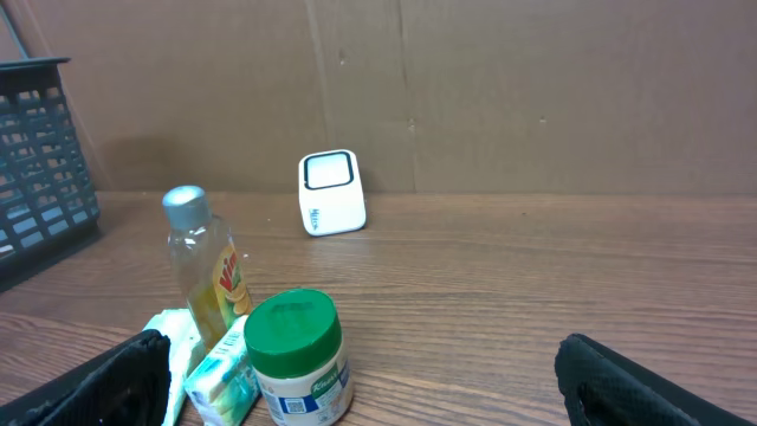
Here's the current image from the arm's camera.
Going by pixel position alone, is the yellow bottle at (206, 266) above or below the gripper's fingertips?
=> above
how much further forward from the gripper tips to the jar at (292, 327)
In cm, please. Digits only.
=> 13.4
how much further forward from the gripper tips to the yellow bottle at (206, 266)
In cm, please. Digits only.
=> 18.8
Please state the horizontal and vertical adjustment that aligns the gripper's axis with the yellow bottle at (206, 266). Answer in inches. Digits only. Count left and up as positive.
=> 5.4, -3.8
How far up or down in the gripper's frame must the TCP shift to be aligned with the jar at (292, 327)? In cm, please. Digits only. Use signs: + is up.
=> -11.0
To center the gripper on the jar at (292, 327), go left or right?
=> left
